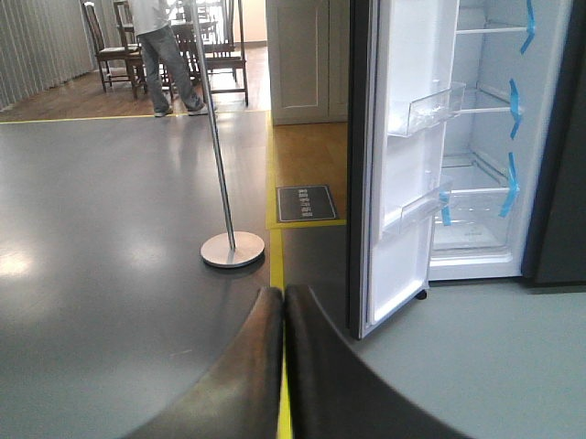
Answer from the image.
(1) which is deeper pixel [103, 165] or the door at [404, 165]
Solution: pixel [103, 165]
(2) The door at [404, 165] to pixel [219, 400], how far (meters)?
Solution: 1.19
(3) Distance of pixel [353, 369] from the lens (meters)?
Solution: 0.06
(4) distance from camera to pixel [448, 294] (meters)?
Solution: 1.61
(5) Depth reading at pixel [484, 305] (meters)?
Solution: 1.54
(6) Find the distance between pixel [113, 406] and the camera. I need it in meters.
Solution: 1.26
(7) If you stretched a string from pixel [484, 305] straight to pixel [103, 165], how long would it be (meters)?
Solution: 2.67
